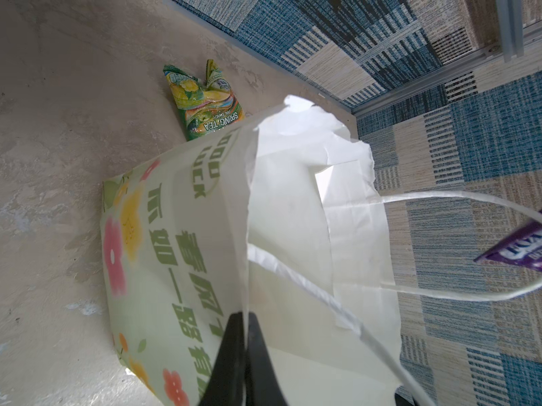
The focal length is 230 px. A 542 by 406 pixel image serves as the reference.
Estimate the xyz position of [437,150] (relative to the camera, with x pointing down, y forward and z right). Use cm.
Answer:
(-14.9, 73.7, 48.6)

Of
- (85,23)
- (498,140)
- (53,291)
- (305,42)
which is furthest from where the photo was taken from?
(498,140)

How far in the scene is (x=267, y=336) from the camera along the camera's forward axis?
0.699ft

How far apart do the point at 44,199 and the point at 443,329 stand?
94.4 centimetres

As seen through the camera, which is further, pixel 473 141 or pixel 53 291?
pixel 473 141

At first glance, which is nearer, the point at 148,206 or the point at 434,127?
the point at 148,206

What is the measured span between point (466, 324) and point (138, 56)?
0.954m

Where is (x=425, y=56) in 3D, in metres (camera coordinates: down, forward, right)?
(-0.374, 0.667, 0.415)

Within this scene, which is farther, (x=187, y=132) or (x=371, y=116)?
(x=371, y=116)

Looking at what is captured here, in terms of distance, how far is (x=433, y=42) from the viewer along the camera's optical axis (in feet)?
2.032

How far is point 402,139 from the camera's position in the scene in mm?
800

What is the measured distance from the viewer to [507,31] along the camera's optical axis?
21.12 inches

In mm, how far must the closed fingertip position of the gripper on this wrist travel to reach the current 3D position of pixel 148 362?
125

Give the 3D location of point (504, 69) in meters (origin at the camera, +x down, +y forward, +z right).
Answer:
(-0.317, 0.647, 0.584)

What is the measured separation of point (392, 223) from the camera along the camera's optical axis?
2.672ft

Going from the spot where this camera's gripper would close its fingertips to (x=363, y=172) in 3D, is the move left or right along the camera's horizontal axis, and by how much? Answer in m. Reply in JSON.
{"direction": "right", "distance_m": 0.110}

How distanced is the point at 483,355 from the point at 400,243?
0.300 meters

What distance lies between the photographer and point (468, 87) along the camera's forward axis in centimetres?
69.3

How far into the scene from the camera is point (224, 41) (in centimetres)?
45.3

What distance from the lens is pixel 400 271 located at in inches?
31.28

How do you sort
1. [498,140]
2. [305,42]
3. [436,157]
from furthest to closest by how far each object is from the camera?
1. [436,157]
2. [498,140]
3. [305,42]

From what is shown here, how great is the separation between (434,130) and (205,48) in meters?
0.694

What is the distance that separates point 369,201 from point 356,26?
471mm

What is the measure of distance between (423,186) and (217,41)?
27.53 inches

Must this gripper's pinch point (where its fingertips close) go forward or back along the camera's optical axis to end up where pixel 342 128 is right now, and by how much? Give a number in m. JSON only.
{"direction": "forward", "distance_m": 0.103}

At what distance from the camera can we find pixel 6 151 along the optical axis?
0.683ft

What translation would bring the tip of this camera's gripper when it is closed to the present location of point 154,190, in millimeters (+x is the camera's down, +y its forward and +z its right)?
(-55, 35, -58)
